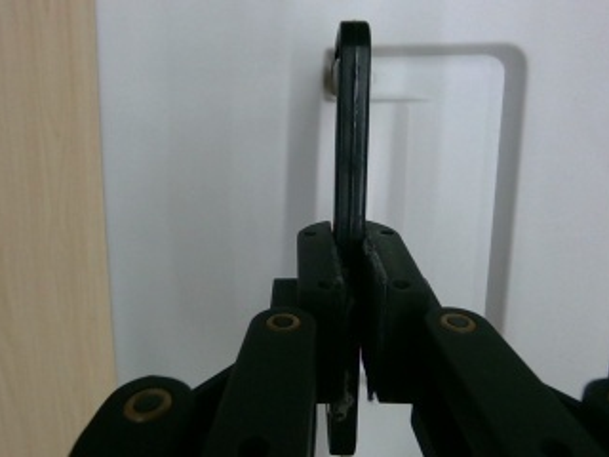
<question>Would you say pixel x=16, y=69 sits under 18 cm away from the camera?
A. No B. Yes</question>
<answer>A</answer>
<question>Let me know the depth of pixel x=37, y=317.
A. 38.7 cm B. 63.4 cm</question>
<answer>A</answer>
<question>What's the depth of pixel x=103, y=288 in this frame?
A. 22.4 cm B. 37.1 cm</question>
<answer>B</answer>
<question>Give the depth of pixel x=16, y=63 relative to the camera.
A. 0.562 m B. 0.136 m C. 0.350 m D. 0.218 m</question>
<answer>C</answer>
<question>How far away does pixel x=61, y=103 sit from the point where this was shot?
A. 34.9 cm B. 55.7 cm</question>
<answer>A</answer>
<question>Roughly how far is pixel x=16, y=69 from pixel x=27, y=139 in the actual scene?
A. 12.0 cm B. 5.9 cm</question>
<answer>B</answer>
